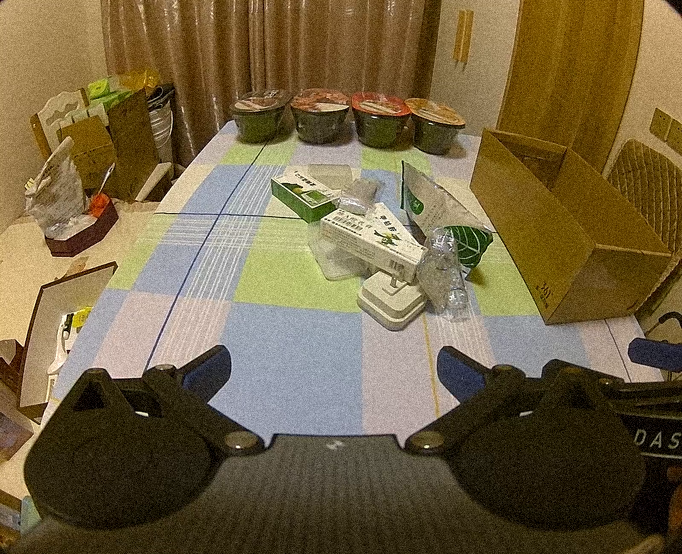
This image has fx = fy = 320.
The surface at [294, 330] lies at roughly 32.9 centimeters from the camera.
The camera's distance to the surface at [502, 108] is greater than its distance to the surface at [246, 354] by 42.4 centimeters.
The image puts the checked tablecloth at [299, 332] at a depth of 32.7 centimeters.
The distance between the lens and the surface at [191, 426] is 6.3 centimeters.
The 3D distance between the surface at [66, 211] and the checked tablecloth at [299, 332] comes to 103.5 centimeters.
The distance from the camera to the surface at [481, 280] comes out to 39.2 centimeters.
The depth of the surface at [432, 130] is 61.3 centimeters.
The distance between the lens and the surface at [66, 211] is 78.8 centimeters.
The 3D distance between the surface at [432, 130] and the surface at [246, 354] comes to 57.7 centimeters.
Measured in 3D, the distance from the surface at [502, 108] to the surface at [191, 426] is 97.5 centimeters.
